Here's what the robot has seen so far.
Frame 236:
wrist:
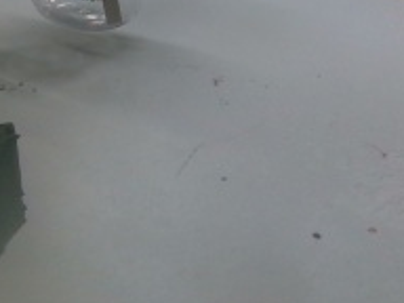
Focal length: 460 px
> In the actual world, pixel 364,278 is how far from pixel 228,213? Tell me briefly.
Straight line: 5.5 centimetres.
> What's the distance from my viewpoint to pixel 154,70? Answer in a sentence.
That's 28.5 centimetres.
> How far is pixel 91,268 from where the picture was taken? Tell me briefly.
16.5 centimetres or so.
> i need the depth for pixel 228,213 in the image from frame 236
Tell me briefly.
Maybe 18.8 centimetres.
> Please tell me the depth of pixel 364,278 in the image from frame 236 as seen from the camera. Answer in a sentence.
It's about 16.4 centimetres away.
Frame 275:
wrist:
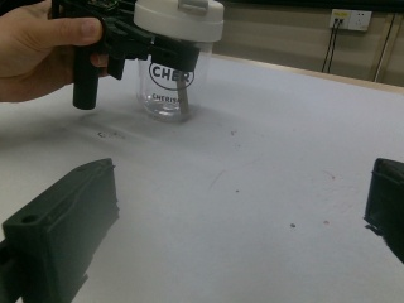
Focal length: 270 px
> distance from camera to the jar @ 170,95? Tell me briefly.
Roughly 27.3 centimetres from the viewpoint.
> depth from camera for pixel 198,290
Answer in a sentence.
I'd estimate 13.8 centimetres.
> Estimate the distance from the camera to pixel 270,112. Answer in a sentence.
The camera is 31.2 centimetres from pixel 270,112.
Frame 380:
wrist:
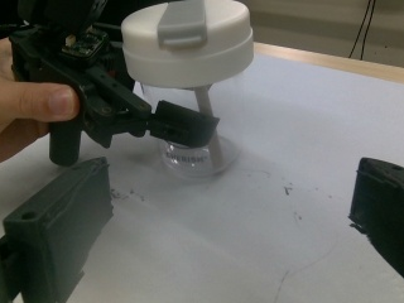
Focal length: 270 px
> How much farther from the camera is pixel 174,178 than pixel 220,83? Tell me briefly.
Looks like 5.7 centimetres.
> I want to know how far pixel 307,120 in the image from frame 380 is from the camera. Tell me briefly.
Estimated at 26.7 centimetres.
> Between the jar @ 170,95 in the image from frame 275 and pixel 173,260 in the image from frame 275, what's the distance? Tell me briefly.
16.7 centimetres or so.
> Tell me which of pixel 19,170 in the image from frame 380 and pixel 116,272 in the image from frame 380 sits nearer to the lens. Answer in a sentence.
The closer one is pixel 116,272 in the image from frame 380.
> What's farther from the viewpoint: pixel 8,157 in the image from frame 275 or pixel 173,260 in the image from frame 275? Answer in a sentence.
Pixel 8,157 in the image from frame 275 is more distant.
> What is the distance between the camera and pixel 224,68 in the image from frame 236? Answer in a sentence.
It's 28.8 centimetres away.
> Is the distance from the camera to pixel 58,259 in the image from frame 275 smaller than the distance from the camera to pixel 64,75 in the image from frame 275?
Yes.
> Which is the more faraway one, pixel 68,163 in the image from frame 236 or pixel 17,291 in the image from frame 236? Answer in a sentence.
Pixel 68,163 in the image from frame 236 lies farther out.
